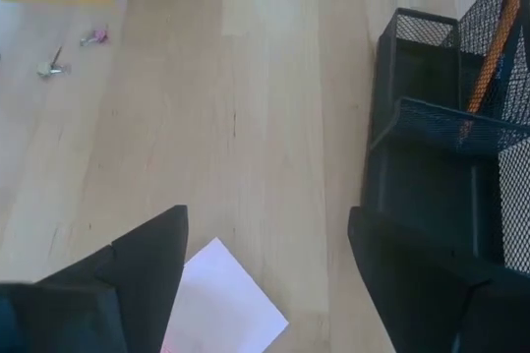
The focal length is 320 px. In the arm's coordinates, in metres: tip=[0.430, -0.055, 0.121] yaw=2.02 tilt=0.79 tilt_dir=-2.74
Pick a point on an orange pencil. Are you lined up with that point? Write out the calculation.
Orange pencil: at (493, 53)
Where the gripper would land if it went straight down: (242, 275)
Offset right in the picture ≈ 0.173 m
Offset up in the picture ≈ 0.144 m
Picture right, in the arm's axes = (cos(yaw), sin(yaw)) = (cos(2.02), sin(2.02)) = (-0.434, 0.901)
Picture up, in the arm's axes = (-sin(yaw), cos(yaw)) = (-0.901, -0.434)
Move = offset right × picture right + offset up × picture up = 0.173 × (-0.434, 0.901) + 0.144 × (-0.901, -0.434) = (-0.205, 0.093) m
Goal = tip + move = (0.430, -0.055) + (-0.205, 0.093) = (0.225, 0.038) m
Length of the move = √((-0.205)² + 0.093²) = 0.225 m
Lined up (within 0.02 m)? 0.225 ≥ 0.02, so no
